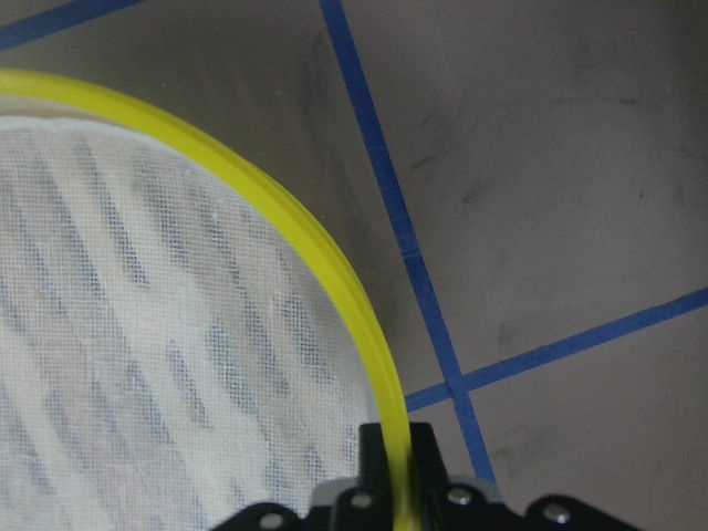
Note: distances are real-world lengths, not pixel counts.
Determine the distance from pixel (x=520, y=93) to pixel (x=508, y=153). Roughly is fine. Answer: 0.03 meters
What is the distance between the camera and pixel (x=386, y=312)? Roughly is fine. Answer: 0.27 meters
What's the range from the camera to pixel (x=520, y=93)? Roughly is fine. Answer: 0.26 meters
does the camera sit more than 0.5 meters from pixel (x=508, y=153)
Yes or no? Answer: no
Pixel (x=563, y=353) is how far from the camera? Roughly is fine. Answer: 0.28 meters
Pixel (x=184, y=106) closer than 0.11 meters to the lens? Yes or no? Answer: no
